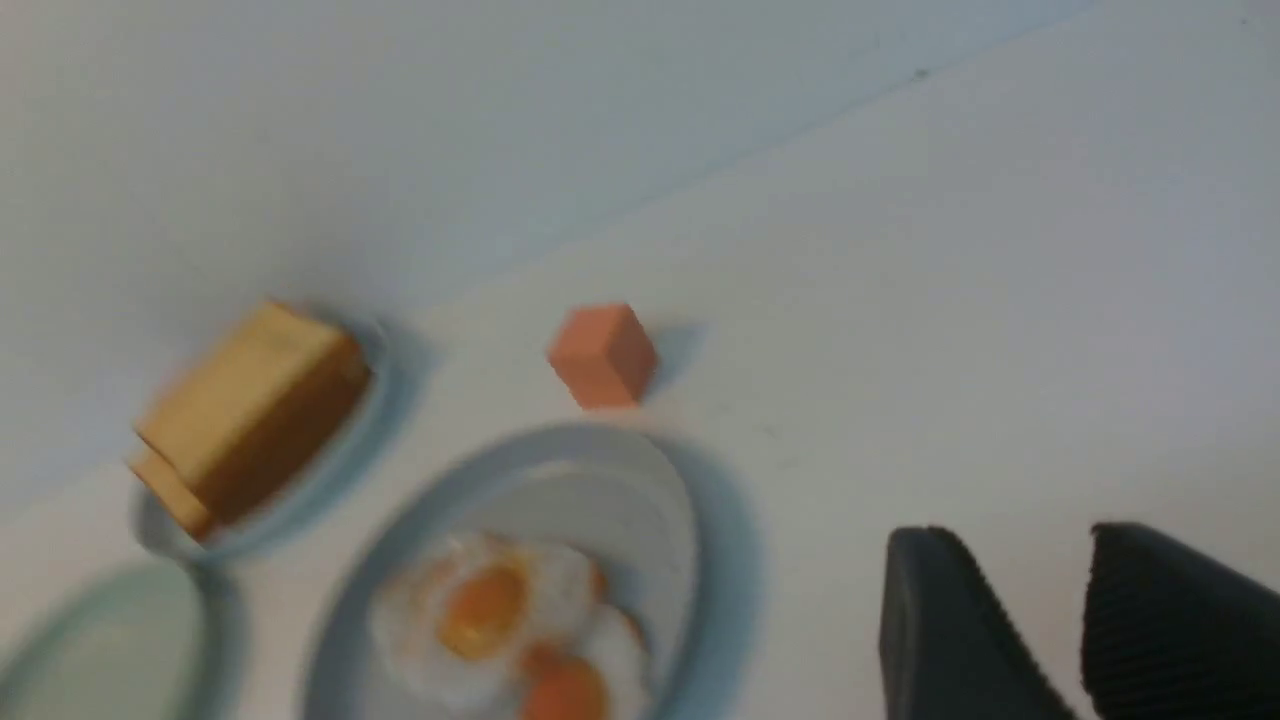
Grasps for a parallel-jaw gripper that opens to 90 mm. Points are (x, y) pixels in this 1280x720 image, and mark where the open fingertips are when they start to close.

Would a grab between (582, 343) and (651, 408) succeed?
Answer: Yes

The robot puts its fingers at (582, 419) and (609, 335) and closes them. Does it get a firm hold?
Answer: Yes

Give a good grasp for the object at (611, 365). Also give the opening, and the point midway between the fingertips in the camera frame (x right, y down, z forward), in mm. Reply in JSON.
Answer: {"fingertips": [[595, 433], [650, 316]], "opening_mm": 81, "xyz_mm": [-17, -2, 450]}

